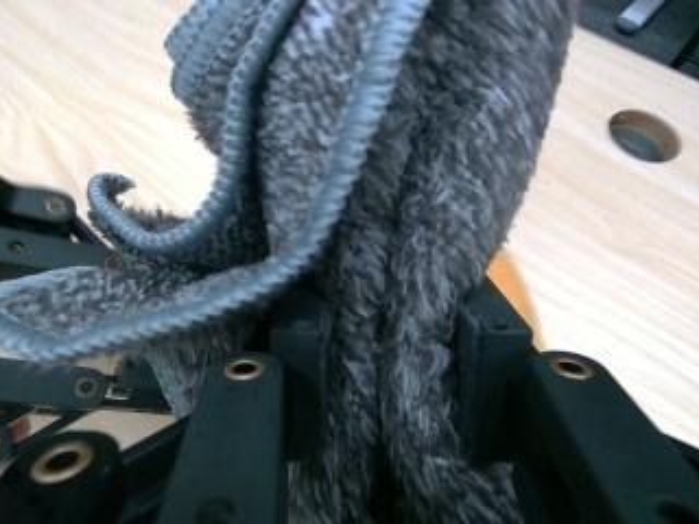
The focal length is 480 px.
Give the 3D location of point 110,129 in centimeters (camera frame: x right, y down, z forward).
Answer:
(-15.5, -8.6, 30.3)

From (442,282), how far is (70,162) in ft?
0.942

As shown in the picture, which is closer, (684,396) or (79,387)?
(79,387)

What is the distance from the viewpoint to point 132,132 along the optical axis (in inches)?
11.94

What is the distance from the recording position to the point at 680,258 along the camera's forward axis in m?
0.286

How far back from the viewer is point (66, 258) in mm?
126

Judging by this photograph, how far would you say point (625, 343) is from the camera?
25.7cm

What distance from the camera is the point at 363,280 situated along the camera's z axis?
3.26 inches

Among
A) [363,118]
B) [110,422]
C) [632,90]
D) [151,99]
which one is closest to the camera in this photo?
[363,118]

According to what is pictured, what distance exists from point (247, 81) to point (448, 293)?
0.162 feet

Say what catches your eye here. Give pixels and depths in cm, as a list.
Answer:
- grey fluffy cloth (403, 164): 7.8 cm

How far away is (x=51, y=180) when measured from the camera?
28.1 centimetres

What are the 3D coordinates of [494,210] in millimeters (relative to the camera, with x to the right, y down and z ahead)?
(24, -9, 80)

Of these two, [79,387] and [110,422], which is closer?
[79,387]

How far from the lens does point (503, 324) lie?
7.6 centimetres

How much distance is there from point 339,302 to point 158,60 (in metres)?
0.325

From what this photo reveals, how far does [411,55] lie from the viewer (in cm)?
7.2

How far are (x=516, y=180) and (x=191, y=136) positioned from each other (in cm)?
26.9
